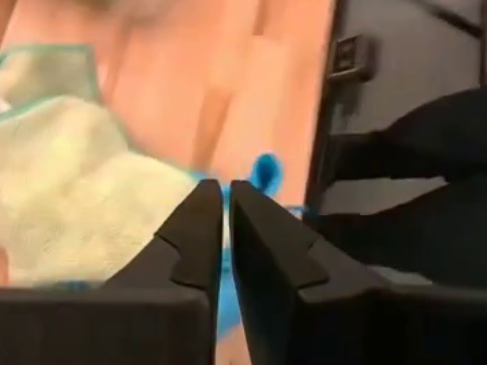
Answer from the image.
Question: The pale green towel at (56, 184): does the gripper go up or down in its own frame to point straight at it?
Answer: Down.

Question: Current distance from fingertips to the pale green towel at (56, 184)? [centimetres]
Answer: Around 22.1 centimeters.

